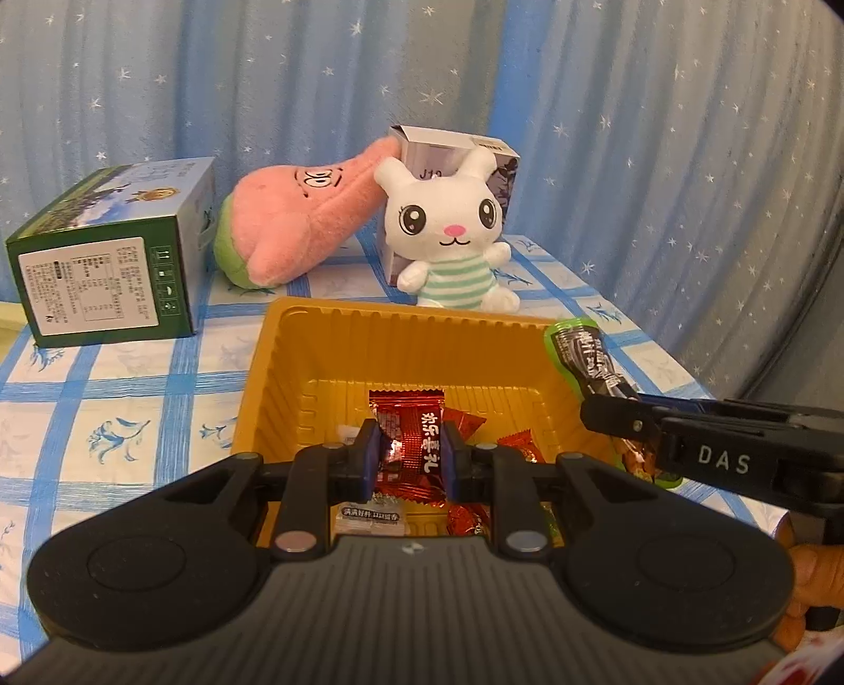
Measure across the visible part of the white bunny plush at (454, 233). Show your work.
Actual span: about 11.5 cm
Opposite edges: (390, 245), (501, 226)
Span in the image = sqrt((501 - 390)^2 + (245 - 226)^2) = 113 px
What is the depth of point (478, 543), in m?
0.06
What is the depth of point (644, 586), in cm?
4.3
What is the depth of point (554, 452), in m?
0.31
